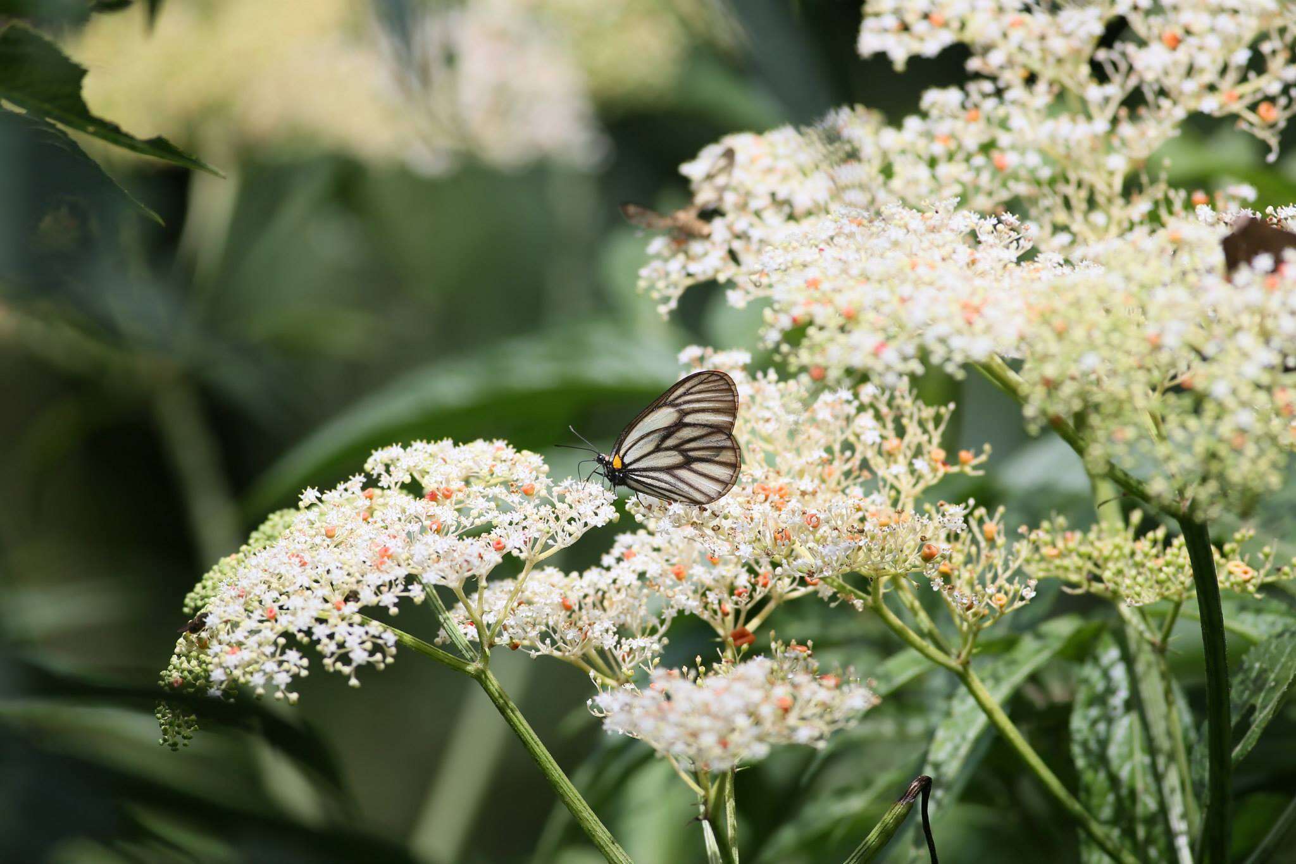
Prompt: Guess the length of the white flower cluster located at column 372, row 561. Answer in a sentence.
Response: The object referred to as the white flower cluster located at column 372, row 561 is roughly 0.115 m long.

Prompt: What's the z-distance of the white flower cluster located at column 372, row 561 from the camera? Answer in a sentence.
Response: The white flower cluster located at column 372, row 561 is at a depth of 0.346 m.

